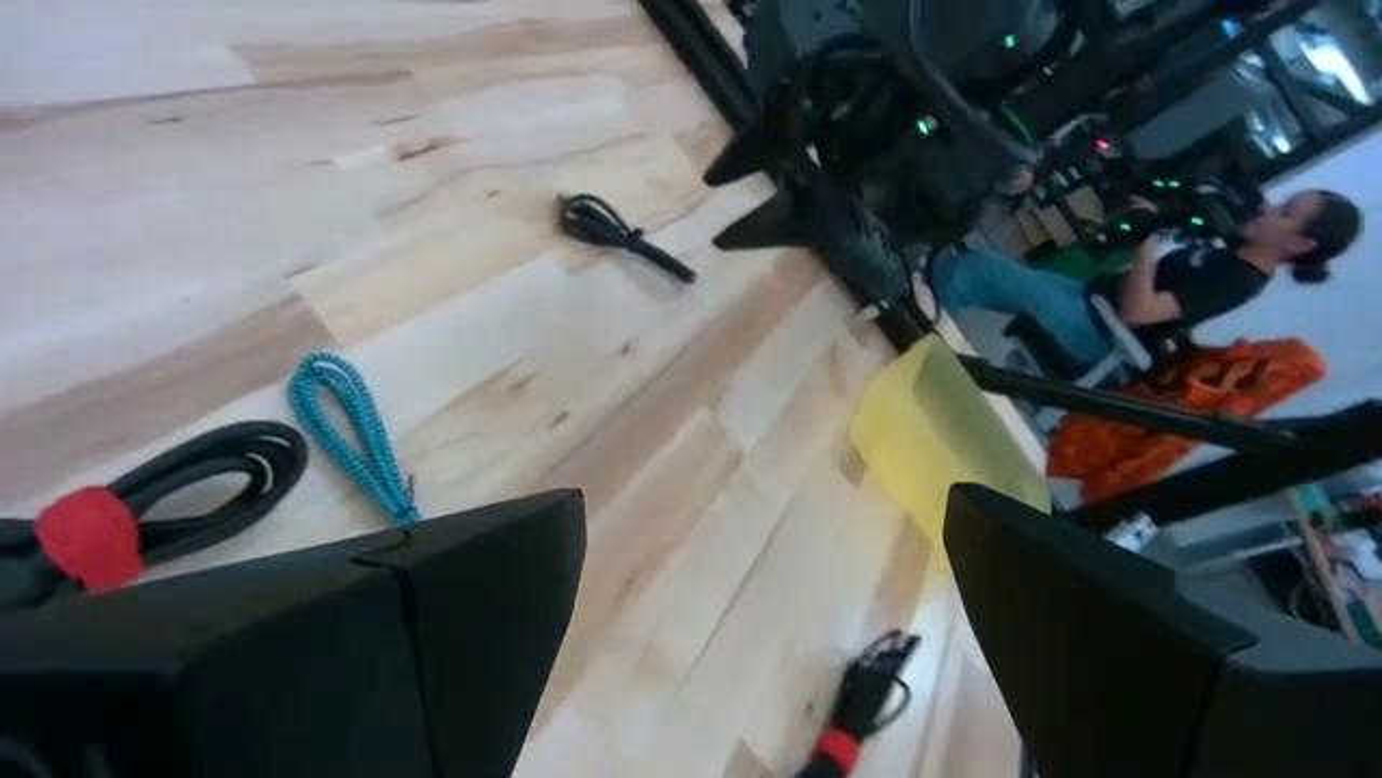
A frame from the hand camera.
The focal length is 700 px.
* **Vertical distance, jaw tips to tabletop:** 0.21m
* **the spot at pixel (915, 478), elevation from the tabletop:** 0.03m
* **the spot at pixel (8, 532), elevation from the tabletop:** 0.02m
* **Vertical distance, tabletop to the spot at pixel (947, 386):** 0.06m
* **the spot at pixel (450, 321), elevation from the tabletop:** 0.00m
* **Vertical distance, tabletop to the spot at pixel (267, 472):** 0.02m
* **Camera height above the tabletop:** 0.28m
